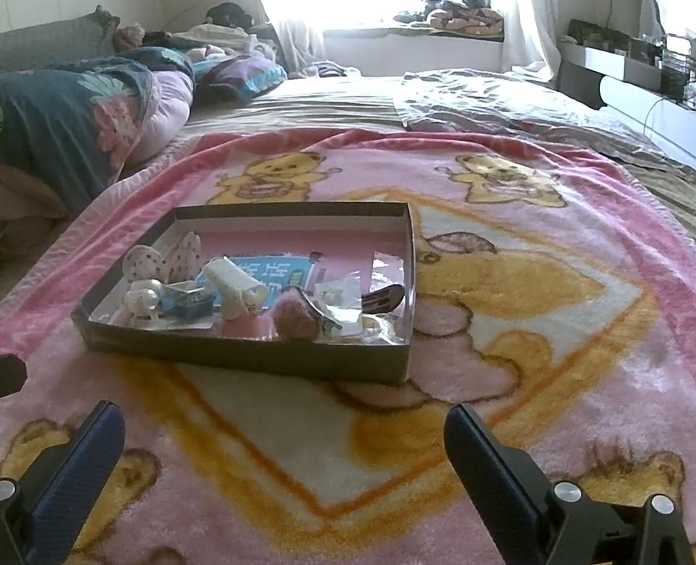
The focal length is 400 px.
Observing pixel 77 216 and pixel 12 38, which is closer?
pixel 77 216

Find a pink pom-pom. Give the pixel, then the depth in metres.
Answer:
(294, 318), 0.267 metres

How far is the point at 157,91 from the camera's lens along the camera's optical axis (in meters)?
0.680

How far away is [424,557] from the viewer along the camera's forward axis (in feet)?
0.571

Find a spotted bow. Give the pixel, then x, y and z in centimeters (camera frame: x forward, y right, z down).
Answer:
(184, 260), at (37.3, -16.3, -2.3)

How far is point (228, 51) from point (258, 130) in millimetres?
1433

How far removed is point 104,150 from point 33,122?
14.6 cm

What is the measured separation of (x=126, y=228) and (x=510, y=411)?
548 millimetres

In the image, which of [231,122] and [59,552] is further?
[231,122]

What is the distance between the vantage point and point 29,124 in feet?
1.363

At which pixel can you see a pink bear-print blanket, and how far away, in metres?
[352, 454], 0.235 metres

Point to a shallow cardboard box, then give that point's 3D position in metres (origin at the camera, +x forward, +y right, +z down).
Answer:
(249, 355), at (0.283, -0.072, 0.054)

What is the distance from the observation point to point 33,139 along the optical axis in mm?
426

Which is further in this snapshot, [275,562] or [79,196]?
[79,196]

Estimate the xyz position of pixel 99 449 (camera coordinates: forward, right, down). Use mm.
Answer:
(83, -65, 45)

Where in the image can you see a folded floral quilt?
[29, 145]

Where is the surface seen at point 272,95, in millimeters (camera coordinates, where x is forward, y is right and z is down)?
(1358, -262, -711)

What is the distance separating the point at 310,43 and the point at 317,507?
2855 millimetres

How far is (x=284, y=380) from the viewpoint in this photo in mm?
290

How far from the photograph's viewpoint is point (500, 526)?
0.075 metres

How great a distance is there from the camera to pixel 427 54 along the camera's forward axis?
2476 mm

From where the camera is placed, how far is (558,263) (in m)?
0.402
